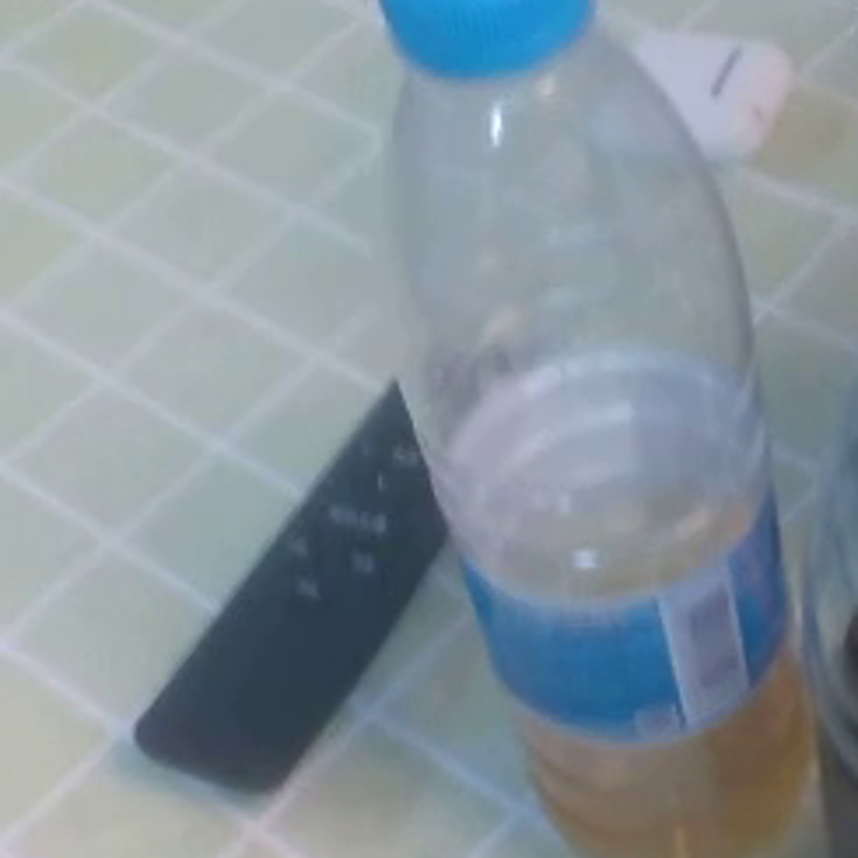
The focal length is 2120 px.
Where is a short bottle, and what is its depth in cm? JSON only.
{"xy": [579, 334], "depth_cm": 34.6}
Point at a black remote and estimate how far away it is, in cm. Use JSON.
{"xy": [316, 611], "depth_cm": 53.0}
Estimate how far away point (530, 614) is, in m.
0.392
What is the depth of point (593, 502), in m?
0.369
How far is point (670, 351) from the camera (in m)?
0.354
